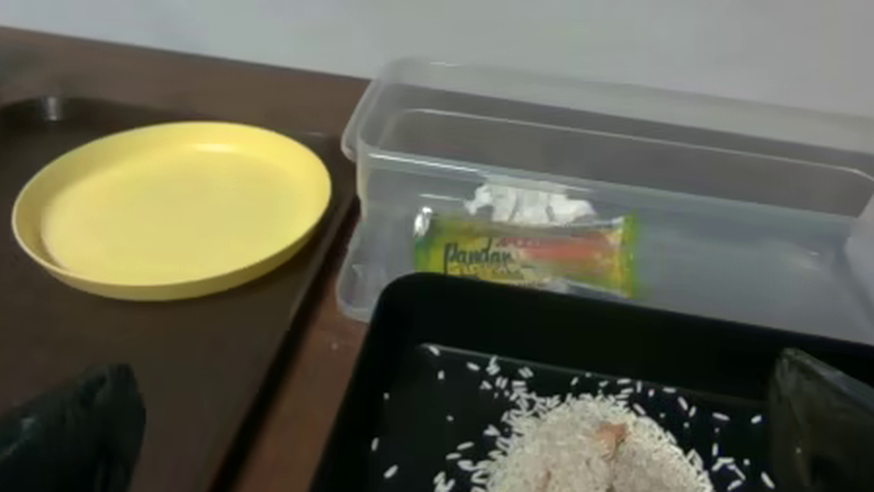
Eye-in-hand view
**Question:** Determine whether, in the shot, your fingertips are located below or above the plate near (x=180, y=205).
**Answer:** In the shot, the fingertips are below the plate near (x=180, y=205).

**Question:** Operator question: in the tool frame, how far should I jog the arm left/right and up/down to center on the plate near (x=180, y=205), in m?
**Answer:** In the gripper frame, pointing the fingers straight at the plate near (x=180, y=205) calls for a shift of 0.169 metres to the left and 0.112 metres down.

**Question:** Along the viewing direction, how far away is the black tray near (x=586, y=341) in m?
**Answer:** Looks like 0.306 metres.

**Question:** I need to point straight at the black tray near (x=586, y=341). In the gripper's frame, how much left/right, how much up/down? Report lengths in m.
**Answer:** Move 0.070 metres to the right and 0.127 metres down.

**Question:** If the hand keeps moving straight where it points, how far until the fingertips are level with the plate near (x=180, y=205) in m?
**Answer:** I'd say 0.289 metres.

